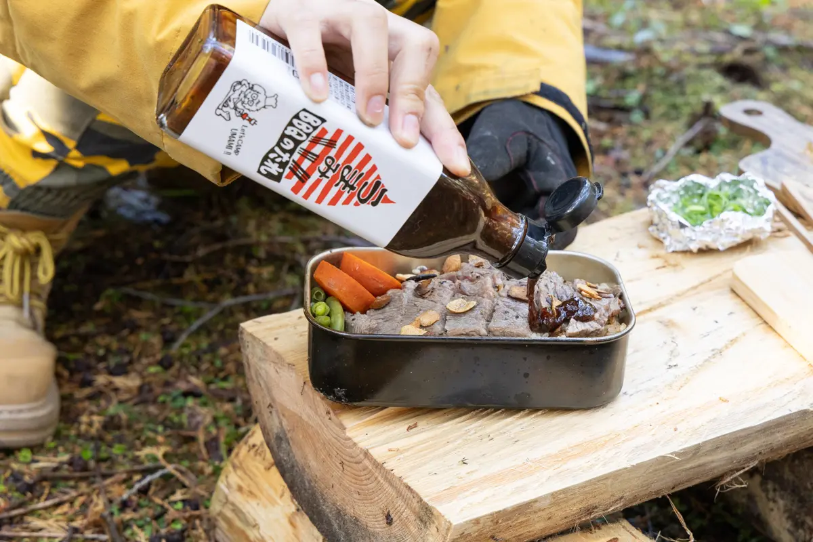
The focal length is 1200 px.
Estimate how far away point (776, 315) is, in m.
0.72
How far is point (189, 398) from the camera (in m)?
0.91
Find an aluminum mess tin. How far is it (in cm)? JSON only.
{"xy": [467, 354], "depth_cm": 61.2}
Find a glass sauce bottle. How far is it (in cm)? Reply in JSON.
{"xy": [416, 171], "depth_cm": 57.3}
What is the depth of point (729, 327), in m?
0.73
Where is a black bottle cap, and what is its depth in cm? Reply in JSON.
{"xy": [572, 203], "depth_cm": 60.6}
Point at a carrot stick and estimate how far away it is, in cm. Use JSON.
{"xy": [342, 288], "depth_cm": 65.1}
